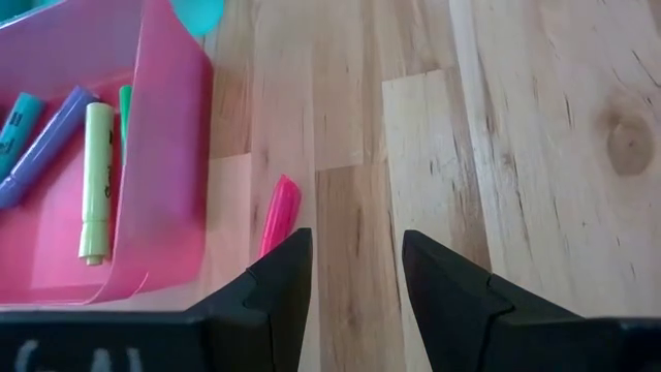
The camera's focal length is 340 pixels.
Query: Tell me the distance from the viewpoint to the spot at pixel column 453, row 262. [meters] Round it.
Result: About 0.08 meters.
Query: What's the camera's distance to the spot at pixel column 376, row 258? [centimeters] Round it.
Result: About 17 centimeters.
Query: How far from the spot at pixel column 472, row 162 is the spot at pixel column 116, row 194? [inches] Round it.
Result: About 10 inches.
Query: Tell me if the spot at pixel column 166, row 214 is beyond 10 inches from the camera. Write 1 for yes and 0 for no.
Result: 0
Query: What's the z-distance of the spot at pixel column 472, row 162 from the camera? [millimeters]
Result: About 170 millimeters.
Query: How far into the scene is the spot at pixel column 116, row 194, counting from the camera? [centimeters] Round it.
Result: About 24 centimeters.
